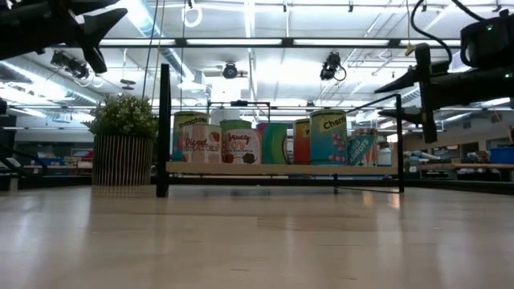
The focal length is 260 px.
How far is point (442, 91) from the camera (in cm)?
45.1
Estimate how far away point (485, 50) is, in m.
0.43
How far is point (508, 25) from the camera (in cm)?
42.7
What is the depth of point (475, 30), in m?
0.44
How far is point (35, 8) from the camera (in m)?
0.37
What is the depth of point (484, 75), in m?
0.42
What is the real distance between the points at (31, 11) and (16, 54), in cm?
6.9
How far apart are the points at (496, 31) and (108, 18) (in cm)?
62.6
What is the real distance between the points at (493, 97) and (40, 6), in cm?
70.7
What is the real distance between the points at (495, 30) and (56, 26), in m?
0.68
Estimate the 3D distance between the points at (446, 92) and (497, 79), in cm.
6.6
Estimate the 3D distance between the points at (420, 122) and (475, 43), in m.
0.15
